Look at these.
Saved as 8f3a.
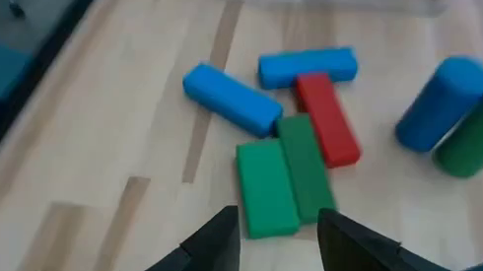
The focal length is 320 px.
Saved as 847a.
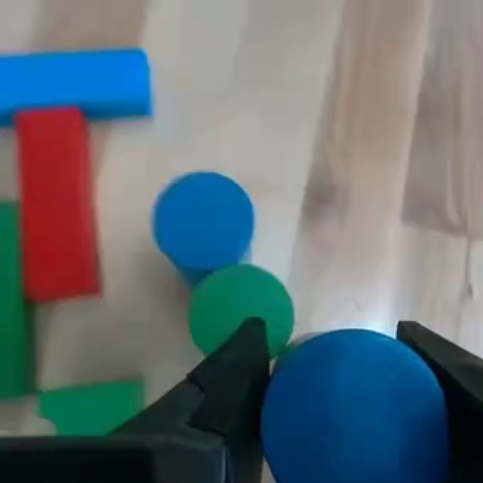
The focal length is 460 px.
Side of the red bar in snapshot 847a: left.
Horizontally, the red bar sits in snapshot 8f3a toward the right.
